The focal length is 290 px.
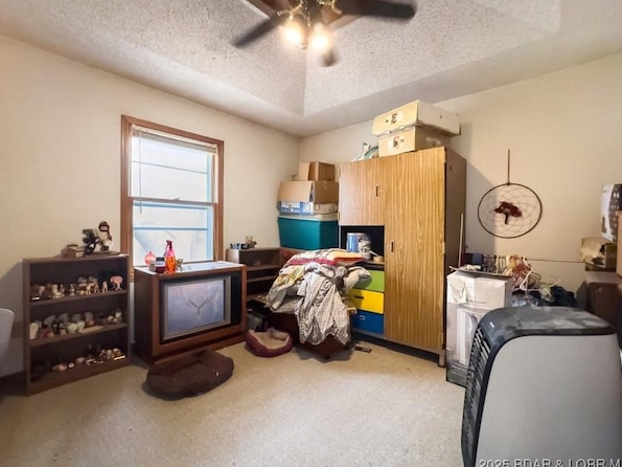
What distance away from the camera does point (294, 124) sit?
3.70m

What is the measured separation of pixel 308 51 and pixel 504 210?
2.23m

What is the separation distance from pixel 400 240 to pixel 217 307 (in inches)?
71.7

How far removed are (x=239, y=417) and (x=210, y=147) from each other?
105 inches

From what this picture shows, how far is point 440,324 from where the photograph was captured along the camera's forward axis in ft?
7.89

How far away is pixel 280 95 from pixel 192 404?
2768 mm

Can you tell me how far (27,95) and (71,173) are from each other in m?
0.59

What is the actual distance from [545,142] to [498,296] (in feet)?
4.86

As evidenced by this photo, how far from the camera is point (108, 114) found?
2.49 m

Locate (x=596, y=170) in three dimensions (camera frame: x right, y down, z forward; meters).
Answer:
(2.23, -0.49, 2.31)

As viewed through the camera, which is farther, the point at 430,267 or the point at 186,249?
the point at 186,249

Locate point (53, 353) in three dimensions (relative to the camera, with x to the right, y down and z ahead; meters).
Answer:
(-1.99, 0.93, 2.21)

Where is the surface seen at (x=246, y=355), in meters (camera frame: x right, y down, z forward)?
(-0.58, 1.08, 2.58)

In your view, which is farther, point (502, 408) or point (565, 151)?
point (565, 151)

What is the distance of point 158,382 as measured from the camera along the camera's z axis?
1905 mm

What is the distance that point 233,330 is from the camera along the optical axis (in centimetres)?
286

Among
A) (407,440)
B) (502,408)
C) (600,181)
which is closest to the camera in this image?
(502,408)

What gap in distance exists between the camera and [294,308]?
260 cm

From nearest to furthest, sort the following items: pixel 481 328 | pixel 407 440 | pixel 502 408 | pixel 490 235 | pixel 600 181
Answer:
1. pixel 502 408
2. pixel 481 328
3. pixel 407 440
4. pixel 600 181
5. pixel 490 235

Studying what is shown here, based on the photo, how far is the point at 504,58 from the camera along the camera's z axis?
2262 mm

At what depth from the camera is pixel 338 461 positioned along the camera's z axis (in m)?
1.41

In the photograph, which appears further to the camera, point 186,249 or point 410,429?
point 186,249

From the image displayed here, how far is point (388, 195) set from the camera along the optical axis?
2710mm
